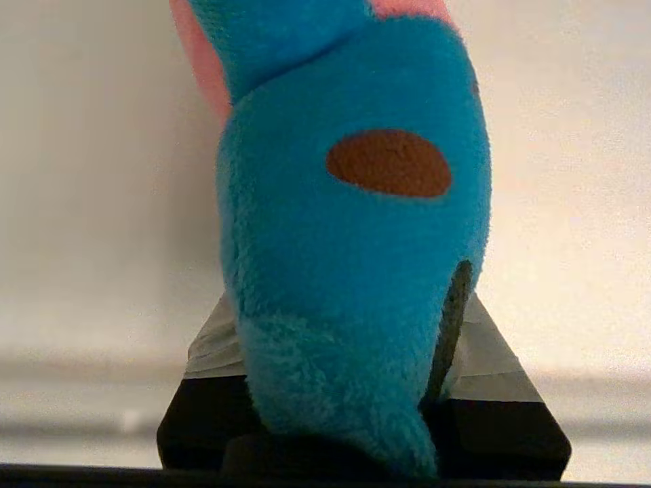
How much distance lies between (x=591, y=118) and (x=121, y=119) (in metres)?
0.258

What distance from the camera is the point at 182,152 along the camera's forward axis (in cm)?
19.6

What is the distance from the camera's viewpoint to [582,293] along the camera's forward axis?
251 millimetres

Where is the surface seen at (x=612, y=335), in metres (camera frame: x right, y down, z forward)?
(0.160, 0.052, 0.255)

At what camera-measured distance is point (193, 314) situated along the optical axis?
0.189m

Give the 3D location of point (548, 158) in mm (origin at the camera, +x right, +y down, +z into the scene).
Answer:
(124, -48, 254)

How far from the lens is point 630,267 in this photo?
263mm

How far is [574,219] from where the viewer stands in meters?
0.255

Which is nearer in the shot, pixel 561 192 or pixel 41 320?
pixel 41 320

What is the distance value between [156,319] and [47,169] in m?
0.078

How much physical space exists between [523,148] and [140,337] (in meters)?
0.219

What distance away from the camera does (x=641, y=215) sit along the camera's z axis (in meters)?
0.269

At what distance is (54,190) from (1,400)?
0.292 ft

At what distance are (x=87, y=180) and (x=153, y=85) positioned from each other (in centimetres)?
5.2

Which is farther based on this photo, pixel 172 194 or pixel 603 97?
pixel 603 97

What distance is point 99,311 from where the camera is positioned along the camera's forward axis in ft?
0.587

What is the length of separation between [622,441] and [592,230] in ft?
0.396

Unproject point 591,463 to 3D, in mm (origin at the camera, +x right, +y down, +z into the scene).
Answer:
(147, 122, 250)

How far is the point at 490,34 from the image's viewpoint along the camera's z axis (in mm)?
252

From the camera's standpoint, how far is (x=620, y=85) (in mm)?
276
